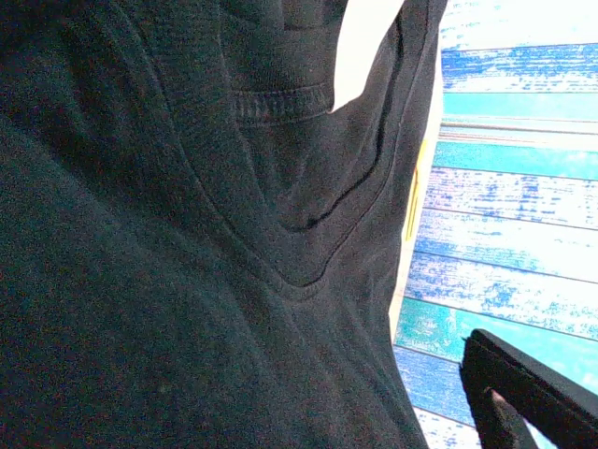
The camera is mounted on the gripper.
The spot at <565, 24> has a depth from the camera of 0.424 metres.
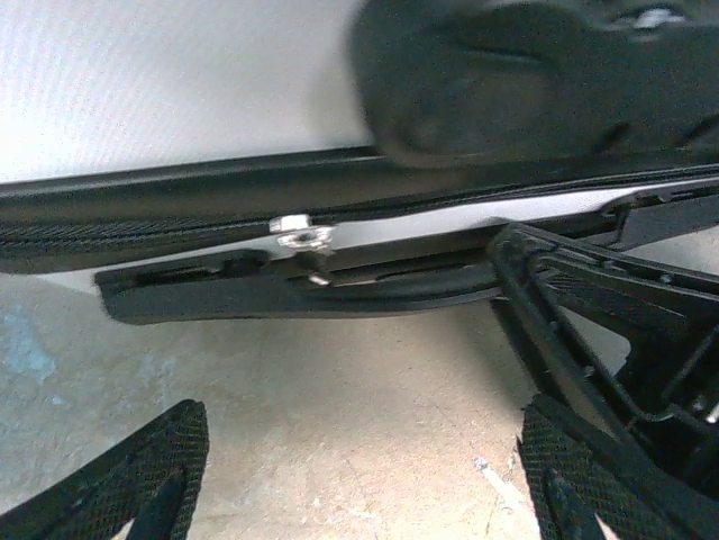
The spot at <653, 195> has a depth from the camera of 0.160 metres.
